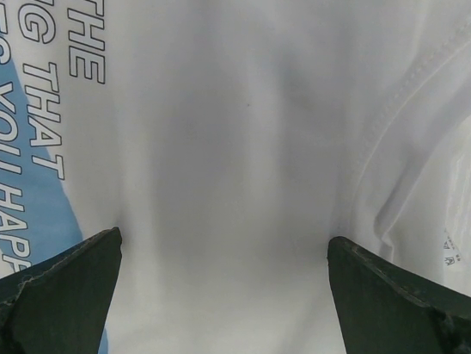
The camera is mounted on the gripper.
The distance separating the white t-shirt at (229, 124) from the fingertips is 5 cm.
